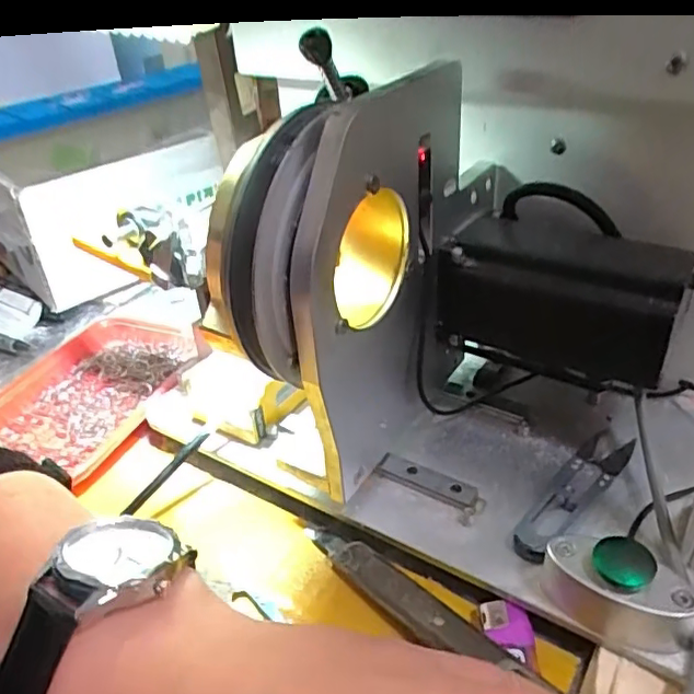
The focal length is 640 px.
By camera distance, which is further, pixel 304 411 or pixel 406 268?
pixel 304 411

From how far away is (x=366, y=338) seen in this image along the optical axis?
28.6cm

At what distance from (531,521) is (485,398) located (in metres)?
0.093

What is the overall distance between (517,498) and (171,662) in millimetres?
189

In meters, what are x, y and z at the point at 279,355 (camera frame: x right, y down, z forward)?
(-0.027, 0.003, 0.260)

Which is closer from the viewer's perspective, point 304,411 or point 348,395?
point 348,395

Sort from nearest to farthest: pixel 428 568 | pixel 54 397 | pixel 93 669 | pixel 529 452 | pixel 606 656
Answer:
pixel 93 669
pixel 606 656
pixel 428 568
pixel 529 452
pixel 54 397

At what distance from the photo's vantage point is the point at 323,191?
212 millimetres

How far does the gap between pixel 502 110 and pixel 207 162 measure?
0.300 meters

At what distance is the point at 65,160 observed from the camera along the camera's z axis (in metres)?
0.708

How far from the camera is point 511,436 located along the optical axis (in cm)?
35.4

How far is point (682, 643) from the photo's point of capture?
249mm

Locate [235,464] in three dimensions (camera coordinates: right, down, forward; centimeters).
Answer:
(-6.4, 6.8, 36.5)

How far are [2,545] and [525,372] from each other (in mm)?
279

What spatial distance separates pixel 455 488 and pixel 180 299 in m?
0.337

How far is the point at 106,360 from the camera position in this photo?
1.572 feet

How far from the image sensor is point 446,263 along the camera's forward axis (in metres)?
0.318

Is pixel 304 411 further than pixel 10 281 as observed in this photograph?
No

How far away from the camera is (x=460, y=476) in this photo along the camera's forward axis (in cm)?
32.9

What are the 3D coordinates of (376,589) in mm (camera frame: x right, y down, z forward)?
(13, 110, 288)

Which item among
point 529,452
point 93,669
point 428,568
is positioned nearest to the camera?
point 93,669

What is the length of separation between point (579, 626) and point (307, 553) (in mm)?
130

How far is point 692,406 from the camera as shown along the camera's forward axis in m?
0.366
